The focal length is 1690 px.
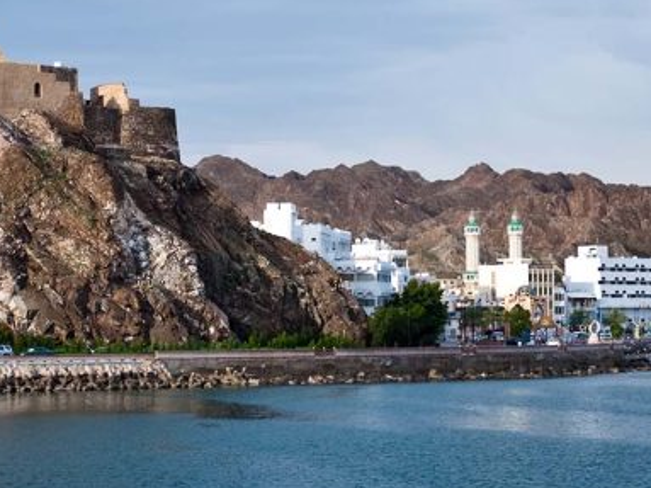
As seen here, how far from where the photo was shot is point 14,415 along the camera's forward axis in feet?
217

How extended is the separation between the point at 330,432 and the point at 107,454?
1365cm

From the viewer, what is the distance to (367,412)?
75670 mm

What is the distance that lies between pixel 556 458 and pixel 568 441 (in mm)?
7337

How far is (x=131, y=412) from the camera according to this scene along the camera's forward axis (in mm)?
70650

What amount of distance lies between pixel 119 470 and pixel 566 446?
1866 centimetres

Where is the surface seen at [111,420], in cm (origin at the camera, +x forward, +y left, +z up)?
(6500, 824, -680)

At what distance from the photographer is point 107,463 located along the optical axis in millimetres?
48396

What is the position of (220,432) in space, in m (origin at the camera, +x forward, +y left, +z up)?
(60.76, 3.78, -6.75)

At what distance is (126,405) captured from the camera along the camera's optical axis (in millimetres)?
75249

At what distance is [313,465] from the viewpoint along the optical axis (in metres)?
50.0

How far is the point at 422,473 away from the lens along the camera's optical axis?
48.3 meters

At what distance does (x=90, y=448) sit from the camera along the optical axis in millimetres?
52754

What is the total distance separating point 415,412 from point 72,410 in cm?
1605

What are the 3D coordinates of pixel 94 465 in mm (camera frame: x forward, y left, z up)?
(47627, 6511, -6221)

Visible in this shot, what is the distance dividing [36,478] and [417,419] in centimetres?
3092

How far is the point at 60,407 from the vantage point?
2861 inches
